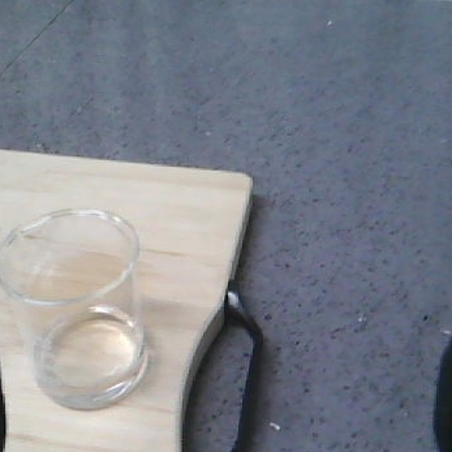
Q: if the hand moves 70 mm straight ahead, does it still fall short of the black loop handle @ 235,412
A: yes
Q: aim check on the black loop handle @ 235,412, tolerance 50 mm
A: no
